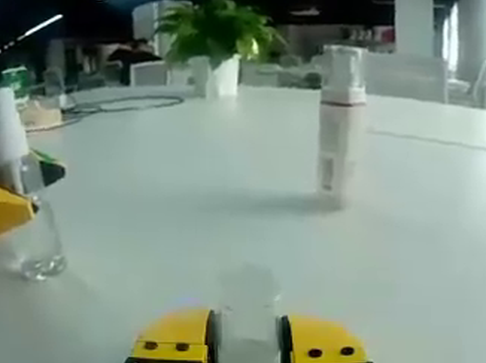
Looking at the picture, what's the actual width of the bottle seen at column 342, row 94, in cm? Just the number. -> 3.3
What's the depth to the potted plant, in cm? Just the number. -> 80.0
